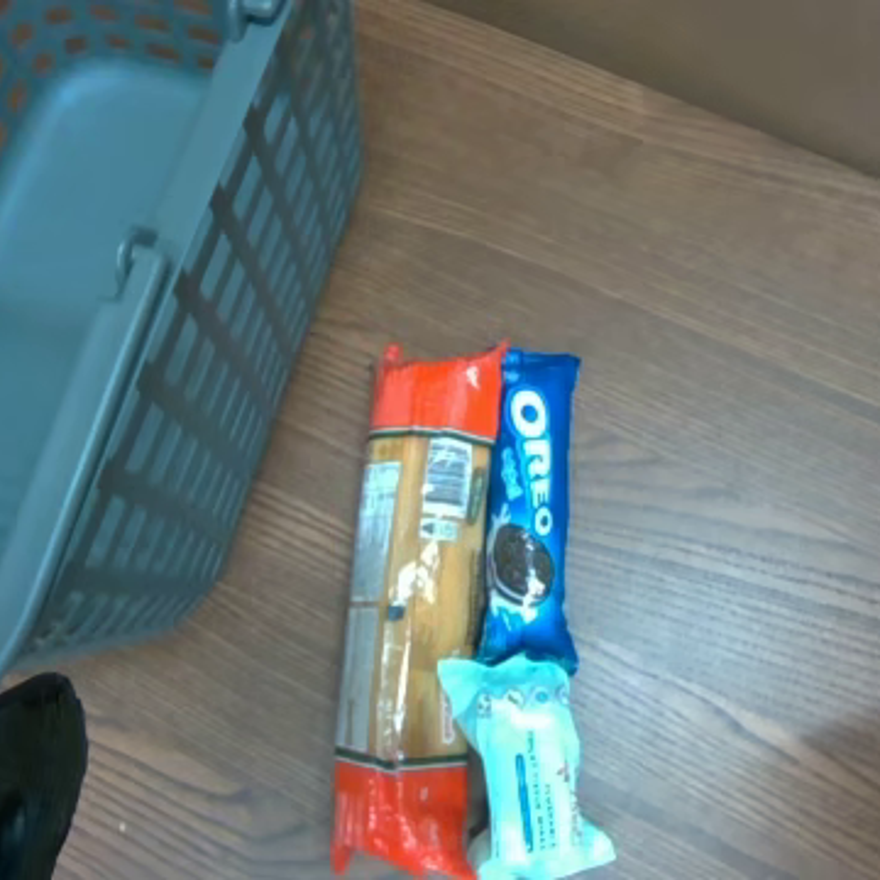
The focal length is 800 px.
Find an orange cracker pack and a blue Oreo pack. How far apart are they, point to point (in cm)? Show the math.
Orange cracker pack: pixel (414, 619), depth ~ 43.1 cm
Blue Oreo pack: pixel (526, 497), depth ~ 46.3 cm
Offset in the image plane ~ 8.9 cm
Depth offset = 46.3 - 43.1 = 3.2 cm
Total distance = sqrt(offset in the image plane**2 + depth offset**2) = sqrt(8.9**2 + 3.2**2) = 9.5 cm
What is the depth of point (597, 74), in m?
0.580
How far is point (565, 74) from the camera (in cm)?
58.0
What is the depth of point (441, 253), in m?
0.543
